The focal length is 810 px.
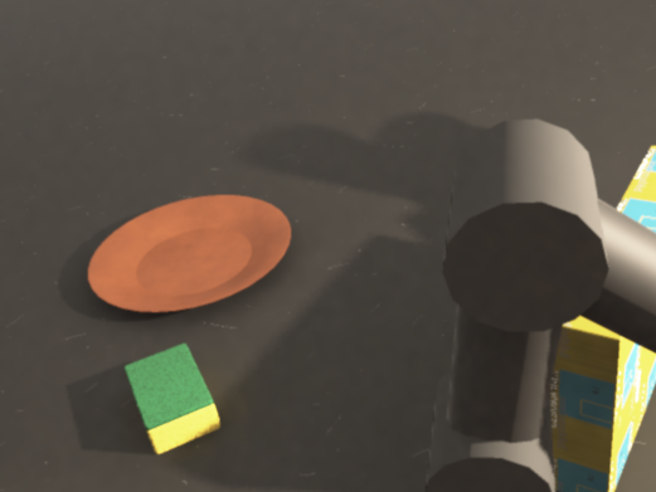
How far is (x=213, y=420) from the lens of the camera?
80.0 cm

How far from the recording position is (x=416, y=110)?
135.8 cm

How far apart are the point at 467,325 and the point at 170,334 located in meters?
0.586

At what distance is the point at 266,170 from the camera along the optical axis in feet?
4.115

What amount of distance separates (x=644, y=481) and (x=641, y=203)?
0.241m

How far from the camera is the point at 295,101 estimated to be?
1.460 m

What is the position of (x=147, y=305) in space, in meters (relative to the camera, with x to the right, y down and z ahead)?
(-0.214, 0.071, 0.975)

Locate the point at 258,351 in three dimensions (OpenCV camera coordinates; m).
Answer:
(-0.077, 0.117, 0.899)

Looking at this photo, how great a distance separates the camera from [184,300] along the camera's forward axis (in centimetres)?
98.5

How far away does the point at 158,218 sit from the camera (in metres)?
1.143

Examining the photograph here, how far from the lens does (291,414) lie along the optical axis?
810mm

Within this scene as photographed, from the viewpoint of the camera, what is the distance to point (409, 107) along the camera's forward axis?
1369 millimetres

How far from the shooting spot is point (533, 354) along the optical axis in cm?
41.9

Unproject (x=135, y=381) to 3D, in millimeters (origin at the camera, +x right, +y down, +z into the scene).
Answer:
(-195, 138, 828)
